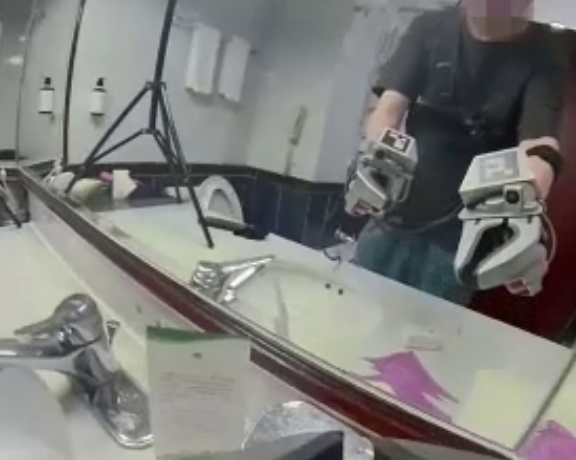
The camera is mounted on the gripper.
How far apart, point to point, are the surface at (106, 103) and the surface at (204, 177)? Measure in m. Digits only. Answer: 0.68
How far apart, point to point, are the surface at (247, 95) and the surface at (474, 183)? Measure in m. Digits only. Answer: 1.96
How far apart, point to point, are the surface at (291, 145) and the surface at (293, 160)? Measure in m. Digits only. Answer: 0.09
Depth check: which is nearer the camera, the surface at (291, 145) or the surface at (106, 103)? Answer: surface at (106, 103)
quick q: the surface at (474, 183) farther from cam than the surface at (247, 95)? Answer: No.
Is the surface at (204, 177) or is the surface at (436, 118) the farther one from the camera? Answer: surface at (204, 177)
